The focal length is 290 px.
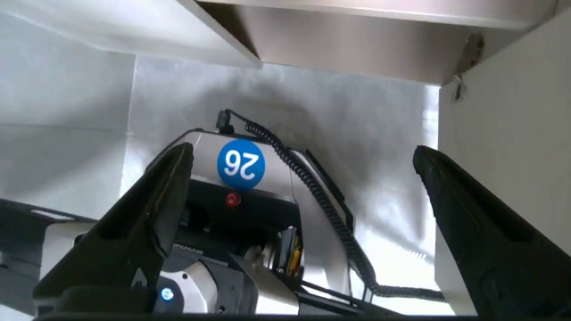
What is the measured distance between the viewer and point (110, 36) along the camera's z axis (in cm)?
61.8

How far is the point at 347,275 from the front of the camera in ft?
1.761

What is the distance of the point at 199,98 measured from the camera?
0.799 metres

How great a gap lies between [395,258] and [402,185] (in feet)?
0.620

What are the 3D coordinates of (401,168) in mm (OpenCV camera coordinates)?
(280, 19, 708)

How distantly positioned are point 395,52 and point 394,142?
0.771 feet

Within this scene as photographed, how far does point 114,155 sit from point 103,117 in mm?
122

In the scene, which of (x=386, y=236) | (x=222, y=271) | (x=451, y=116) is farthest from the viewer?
(x=386, y=236)

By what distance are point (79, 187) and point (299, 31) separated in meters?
0.681

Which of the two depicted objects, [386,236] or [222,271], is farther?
[386,236]

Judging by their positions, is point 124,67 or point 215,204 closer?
point 215,204

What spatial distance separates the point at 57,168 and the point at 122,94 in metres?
0.255

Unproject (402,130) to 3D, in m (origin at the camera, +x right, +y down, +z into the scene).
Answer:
(0.280, -0.071, 0.696)

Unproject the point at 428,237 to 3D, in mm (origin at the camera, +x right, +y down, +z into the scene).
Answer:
(351, 189, 712)

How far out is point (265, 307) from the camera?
0.340 m

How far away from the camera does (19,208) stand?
1.249 feet

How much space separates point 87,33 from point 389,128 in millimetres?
709

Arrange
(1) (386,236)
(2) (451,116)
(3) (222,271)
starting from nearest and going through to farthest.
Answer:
1. (3) (222,271)
2. (2) (451,116)
3. (1) (386,236)

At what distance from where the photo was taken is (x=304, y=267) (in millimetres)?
544

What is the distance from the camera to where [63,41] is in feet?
2.140

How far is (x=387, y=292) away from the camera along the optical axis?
22.15 inches

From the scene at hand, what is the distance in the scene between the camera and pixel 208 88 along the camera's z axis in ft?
2.592

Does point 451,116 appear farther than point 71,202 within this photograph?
No
